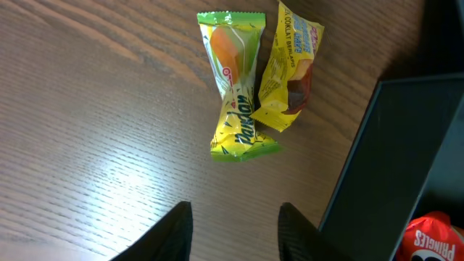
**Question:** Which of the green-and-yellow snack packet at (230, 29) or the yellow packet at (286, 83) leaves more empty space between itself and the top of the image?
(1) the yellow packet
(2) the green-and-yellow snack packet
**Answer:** (1) the yellow packet

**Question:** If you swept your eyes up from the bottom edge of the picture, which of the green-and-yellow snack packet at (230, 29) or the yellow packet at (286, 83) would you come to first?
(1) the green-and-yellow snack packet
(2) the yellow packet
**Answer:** (2) the yellow packet

